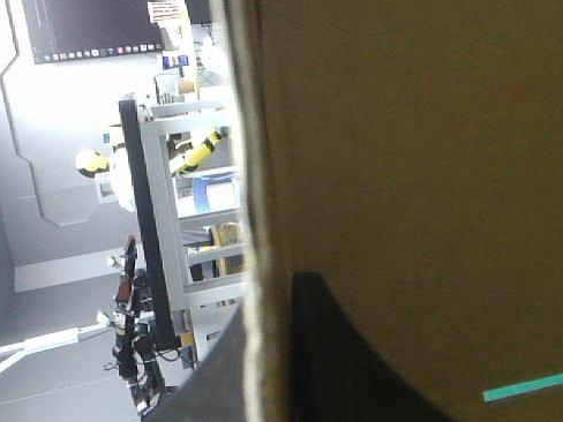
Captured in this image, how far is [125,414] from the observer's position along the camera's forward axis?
9.107ft

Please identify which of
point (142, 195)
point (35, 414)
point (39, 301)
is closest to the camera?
point (142, 195)

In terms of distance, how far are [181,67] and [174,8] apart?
37.3 centimetres

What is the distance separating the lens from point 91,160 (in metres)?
2.766

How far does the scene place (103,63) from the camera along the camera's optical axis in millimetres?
3604

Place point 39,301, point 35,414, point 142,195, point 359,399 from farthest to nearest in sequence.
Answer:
point 39,301, point 35,414, point 142,195, point 359,399

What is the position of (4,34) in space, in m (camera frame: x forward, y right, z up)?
(3.471, -1.709, 1.094)

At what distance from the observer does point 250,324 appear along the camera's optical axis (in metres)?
0.095

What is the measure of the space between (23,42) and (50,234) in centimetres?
127.5

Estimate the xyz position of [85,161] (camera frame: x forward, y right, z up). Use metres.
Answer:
(2.779, -0.953, 0.241)

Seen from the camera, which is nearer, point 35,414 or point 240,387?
point 240,387

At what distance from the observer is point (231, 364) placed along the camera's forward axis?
83 millimetres

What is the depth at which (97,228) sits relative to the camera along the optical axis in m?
3.934

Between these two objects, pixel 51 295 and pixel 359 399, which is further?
pixel 51 295

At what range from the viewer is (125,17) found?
138.97 inches

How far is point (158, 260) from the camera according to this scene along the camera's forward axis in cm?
189.8

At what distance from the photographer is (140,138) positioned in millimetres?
1766

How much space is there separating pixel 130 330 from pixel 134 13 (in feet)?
7.497

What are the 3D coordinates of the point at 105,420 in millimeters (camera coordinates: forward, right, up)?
(2751, -815, -966)

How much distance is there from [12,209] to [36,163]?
36.1cm

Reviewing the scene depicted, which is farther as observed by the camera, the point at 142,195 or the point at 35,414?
the point at 35,414

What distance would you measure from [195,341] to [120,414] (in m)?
1.092

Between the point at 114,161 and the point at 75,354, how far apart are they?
1.242 meters
